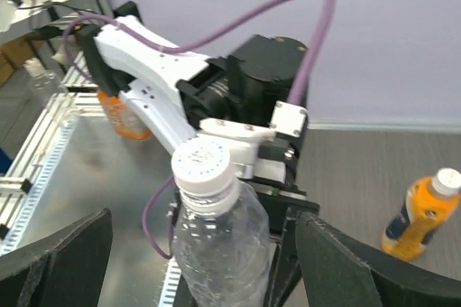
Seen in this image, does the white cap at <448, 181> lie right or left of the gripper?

Right

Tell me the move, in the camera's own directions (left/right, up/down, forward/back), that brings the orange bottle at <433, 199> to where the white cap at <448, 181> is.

Right by 0.5 cm, then up by 2.4 cm, then back by 2.2 cm

